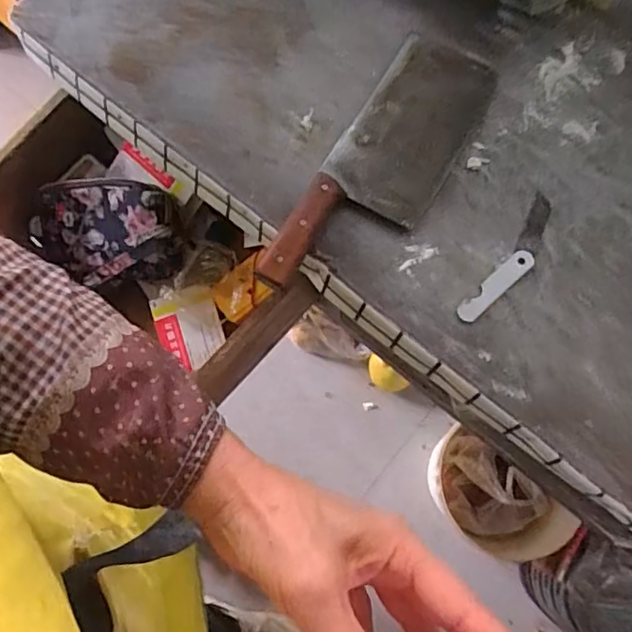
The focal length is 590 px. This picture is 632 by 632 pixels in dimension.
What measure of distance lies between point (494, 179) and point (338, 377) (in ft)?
2.677

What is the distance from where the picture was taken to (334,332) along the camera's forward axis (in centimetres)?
130.8

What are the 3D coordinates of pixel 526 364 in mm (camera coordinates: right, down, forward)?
(182, 42, 505)

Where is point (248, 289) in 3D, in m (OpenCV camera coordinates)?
(-0.080, -0.032, 0.701)

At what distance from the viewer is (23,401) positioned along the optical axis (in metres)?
0.282

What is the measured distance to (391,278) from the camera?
524mm

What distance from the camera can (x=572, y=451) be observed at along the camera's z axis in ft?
1.586

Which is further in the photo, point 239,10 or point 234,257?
point 234,257

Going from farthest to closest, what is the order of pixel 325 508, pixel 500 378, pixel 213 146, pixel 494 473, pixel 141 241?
pixel 494 473, pixel 141 241, pixel 213 146, pixel 500 378, pixel 325 508

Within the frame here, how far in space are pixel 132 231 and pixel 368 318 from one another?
31.0 cm

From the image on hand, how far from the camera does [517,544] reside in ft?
3.428

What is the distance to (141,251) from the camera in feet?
2.216

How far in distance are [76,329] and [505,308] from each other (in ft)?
1.193

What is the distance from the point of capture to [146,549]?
1.357 ft

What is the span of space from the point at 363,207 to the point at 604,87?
0.888 ft

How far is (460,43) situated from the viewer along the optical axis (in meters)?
0.591

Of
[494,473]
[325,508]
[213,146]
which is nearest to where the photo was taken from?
[325,508]

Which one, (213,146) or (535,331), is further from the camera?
(213,146)

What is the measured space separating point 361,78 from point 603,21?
25.3cm

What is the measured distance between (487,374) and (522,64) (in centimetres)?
31.6

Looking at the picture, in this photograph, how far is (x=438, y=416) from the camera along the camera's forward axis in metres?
1.284

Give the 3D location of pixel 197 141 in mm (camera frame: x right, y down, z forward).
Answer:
(-116, -171, 573)

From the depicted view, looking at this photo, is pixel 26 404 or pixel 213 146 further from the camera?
pixel 213 146
